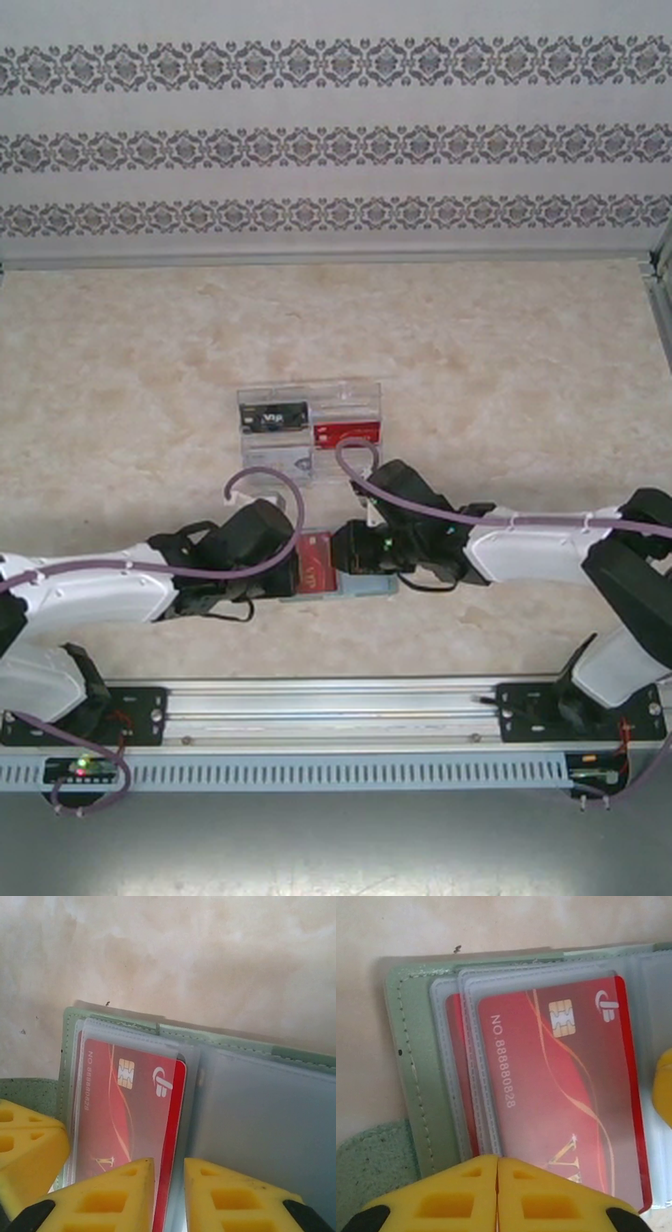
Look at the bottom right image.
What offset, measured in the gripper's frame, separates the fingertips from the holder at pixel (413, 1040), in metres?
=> left by 0.024, then up by 0.034, then forward by 0.015
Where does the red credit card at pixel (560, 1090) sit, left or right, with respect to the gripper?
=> right
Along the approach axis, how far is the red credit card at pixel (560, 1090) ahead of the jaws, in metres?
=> 0.019
